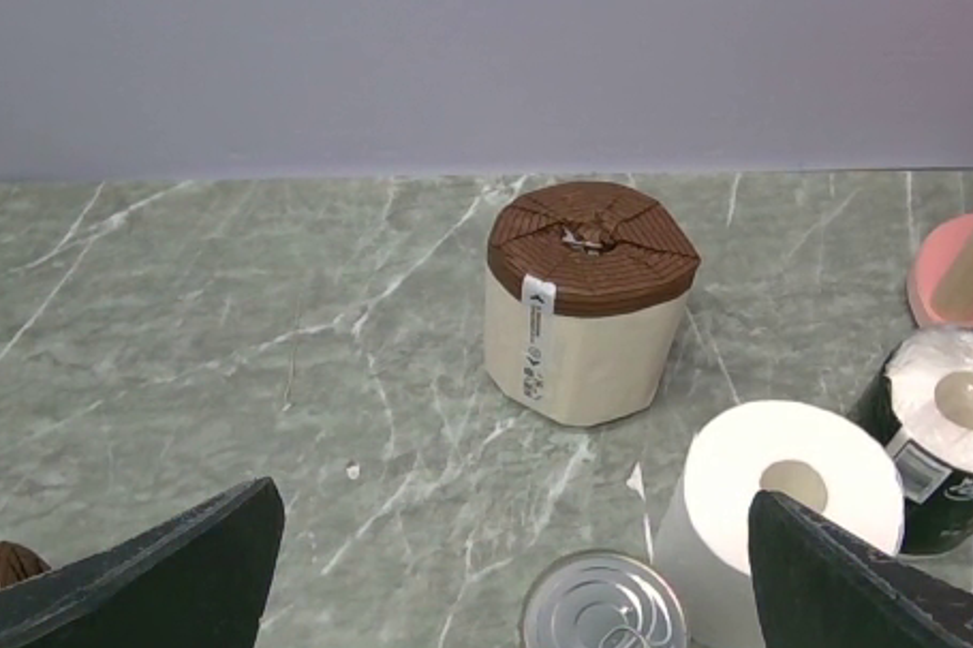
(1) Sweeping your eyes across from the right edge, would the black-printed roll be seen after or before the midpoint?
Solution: before
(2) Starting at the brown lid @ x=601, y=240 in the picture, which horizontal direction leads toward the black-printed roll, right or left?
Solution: right
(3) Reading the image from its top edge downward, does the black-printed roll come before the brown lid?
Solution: no
